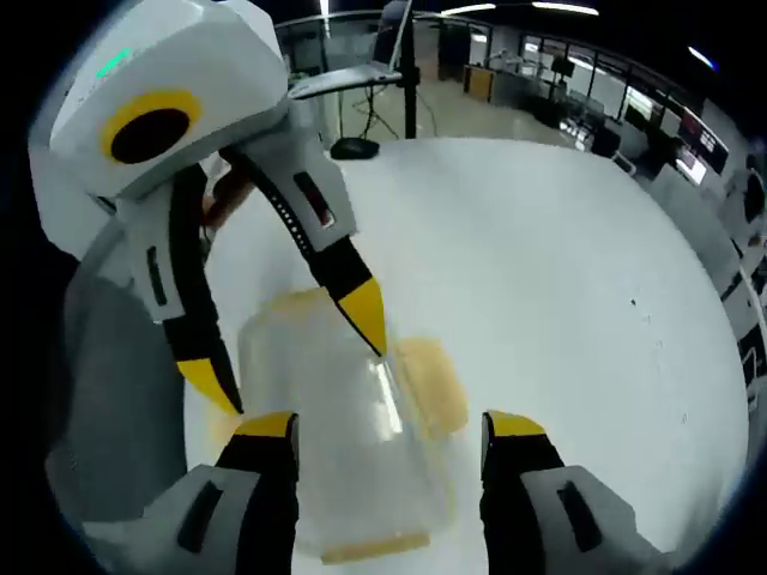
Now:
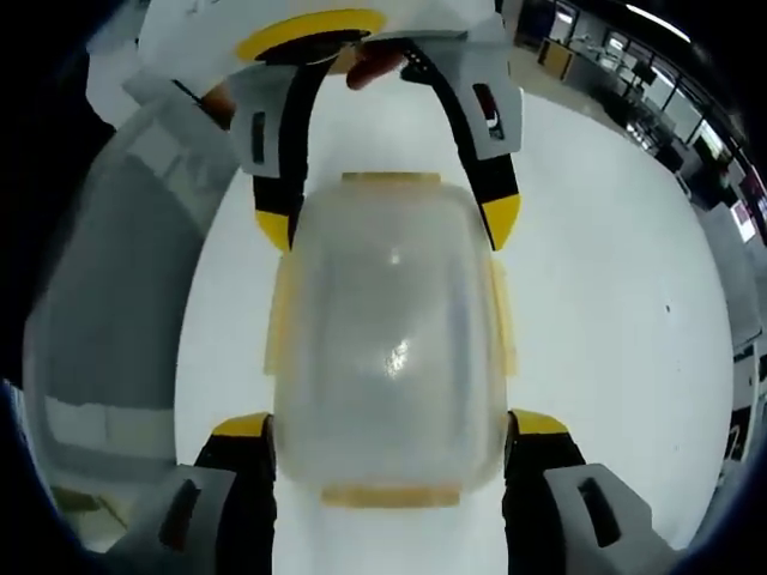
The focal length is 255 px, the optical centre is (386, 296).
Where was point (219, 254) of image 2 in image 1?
hidden
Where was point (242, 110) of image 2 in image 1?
moved
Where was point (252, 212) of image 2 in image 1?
hidden
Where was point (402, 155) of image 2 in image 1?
hidden
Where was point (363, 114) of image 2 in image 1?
hidden
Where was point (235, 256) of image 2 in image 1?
hidden
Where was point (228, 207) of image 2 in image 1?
hidden
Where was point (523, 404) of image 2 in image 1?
hidden
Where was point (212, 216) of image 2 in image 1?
hidden
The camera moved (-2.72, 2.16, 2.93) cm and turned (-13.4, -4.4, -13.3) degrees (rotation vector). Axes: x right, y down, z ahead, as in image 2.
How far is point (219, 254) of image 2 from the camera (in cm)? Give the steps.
Match in image 1: hidden, so can't triangulate
Depth ≈ 21.5 cm
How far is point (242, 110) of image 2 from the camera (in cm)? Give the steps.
Match in image 1: it moved, so can't triangulate
Depth ≈ 7.5 cm
